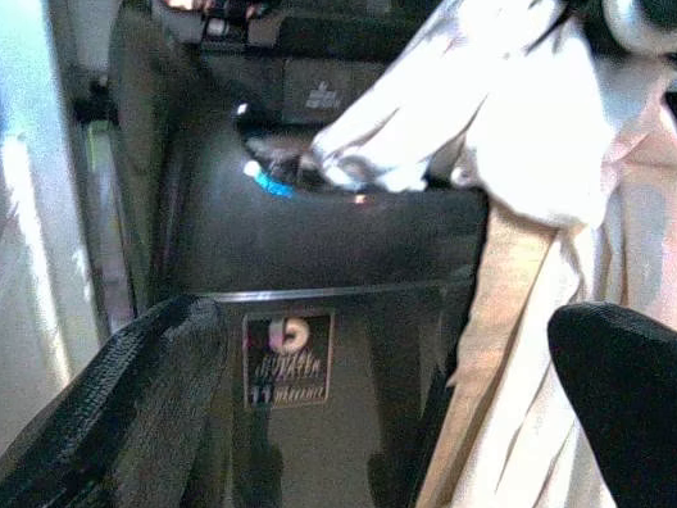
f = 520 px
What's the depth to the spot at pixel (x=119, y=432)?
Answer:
Approx. 6.1 centimetres
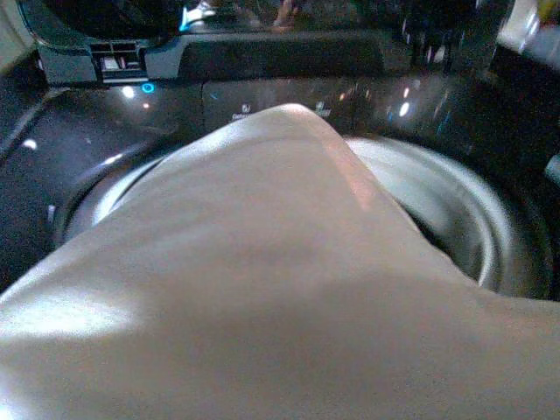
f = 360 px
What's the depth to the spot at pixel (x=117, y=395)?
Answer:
Approx. 6.9 centimetres
